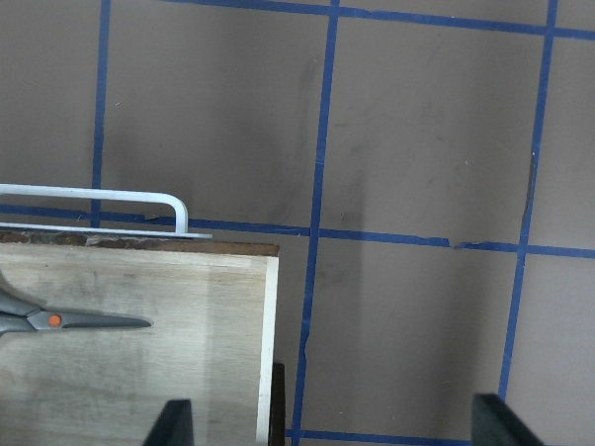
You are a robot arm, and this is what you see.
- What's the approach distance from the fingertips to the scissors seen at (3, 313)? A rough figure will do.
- Still 9 inches.
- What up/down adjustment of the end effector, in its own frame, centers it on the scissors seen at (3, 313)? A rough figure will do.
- Move 1 inch down.
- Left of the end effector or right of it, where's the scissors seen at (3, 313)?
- Easy: left.
